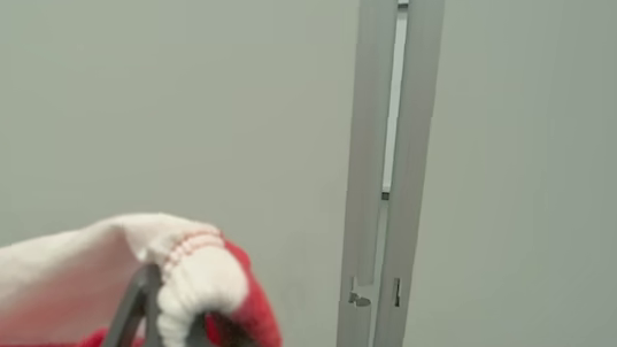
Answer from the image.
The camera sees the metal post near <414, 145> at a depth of 50 centimeters.
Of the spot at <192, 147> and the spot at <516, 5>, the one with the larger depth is the spot at <192, 147>.
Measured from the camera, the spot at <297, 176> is 54 centimeters away.
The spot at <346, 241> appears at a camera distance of 53 centimeters.
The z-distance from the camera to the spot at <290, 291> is 55 centimeters.
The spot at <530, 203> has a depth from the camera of 48 centimeters.
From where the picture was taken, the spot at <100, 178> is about 59 centimeters away.
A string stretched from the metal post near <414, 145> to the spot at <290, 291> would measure 17 centimeters.
